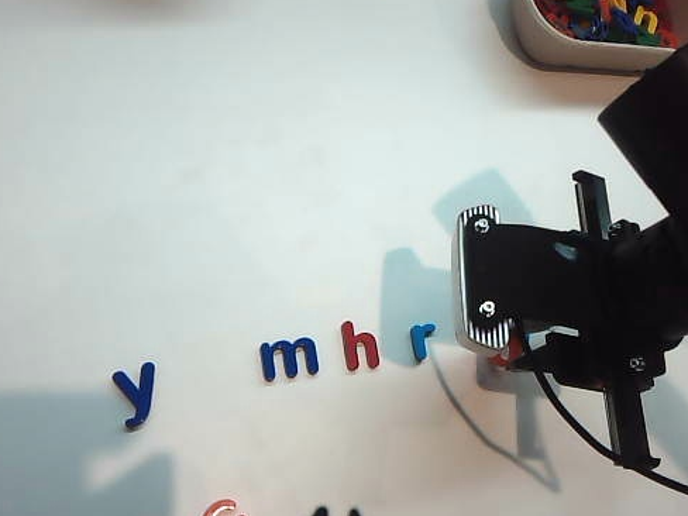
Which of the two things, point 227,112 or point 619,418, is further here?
point 227,112

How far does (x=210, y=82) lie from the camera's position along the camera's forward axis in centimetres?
45.9

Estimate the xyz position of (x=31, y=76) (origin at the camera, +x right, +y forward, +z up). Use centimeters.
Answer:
(-19.7, 43.1, 11.5)

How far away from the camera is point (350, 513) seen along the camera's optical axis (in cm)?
37.6

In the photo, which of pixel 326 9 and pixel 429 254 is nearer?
pixel 429 254

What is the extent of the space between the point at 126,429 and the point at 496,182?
30.5cm

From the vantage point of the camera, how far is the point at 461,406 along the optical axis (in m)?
0.413

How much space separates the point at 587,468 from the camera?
41.6cm

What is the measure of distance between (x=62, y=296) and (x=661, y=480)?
397 mm

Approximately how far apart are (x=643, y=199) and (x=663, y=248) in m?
0.249

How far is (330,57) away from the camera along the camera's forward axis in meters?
0.489

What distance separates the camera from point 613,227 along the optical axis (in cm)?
33.6

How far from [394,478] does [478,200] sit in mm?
210

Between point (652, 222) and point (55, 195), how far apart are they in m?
0.434

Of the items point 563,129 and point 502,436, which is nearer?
point 502,436

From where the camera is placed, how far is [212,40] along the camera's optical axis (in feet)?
1.546

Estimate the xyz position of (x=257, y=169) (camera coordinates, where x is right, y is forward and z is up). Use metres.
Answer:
(-0.058, 0.443, 0.060)

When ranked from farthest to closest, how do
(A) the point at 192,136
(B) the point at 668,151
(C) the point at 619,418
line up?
(A) the point at 192,136 → (C) the point at 619,418 → (B) the point at 668,151

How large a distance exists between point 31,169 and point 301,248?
6.61 inches

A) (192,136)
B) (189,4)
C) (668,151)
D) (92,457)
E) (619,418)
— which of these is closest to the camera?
(668,151)

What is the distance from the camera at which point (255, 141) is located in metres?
0.450

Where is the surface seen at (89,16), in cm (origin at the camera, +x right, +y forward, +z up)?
(-17.1, 45.6, 16.3)

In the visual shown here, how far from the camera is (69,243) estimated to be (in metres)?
0.399
